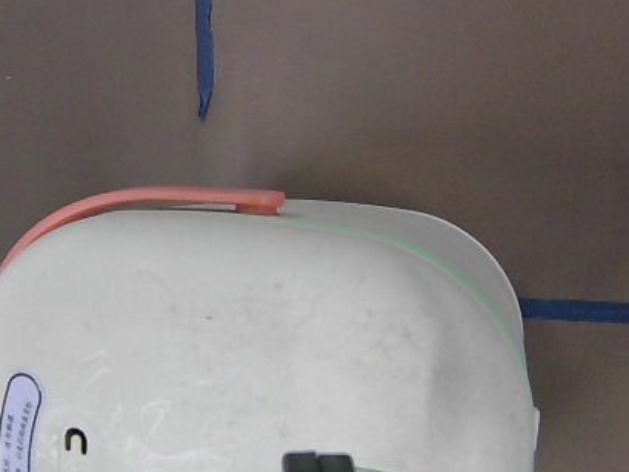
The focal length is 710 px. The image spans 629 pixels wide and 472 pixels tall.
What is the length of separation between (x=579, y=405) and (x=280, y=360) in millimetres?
214

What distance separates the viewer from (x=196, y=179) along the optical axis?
15.66 inches

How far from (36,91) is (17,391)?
25.4 centimetres

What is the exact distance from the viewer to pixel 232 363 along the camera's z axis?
19.9 centimetres

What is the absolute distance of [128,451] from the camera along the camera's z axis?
0.21 m

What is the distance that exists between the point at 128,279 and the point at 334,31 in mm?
208

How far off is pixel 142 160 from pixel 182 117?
0.117 ft

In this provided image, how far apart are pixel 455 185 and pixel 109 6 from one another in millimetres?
220

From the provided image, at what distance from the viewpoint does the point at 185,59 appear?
1.285 feet

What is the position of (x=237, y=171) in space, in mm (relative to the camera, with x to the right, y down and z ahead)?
(-42, -36, 390)

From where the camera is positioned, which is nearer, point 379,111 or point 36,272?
point 36,272

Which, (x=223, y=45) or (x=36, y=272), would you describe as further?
(x=223, y=45)

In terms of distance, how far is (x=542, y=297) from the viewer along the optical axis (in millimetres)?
353

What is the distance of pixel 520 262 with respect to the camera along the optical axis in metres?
0.35

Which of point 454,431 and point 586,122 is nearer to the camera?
point 454,431

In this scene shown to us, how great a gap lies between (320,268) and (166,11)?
0.821 feet

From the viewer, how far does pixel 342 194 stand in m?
0.37

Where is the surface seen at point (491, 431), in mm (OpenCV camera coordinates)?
(47, 52, 191)

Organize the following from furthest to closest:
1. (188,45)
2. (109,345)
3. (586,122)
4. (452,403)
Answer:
(188,45) > (586,122) > (109,345) > (452,403)

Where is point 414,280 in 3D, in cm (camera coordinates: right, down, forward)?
(2.7, 1.2, 19.6)

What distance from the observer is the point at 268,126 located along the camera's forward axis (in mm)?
382

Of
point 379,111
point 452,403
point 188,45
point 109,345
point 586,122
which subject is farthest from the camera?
point 188,45

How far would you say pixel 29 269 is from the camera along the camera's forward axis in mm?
221
